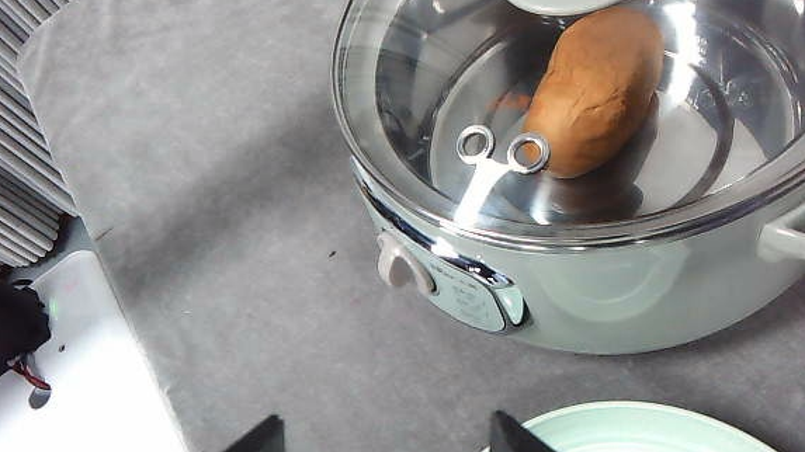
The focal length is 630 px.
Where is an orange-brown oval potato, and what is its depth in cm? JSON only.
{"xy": [592, 98], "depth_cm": 30.5}
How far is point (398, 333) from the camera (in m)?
0.399
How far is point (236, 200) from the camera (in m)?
0.492
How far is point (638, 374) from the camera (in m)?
0.342
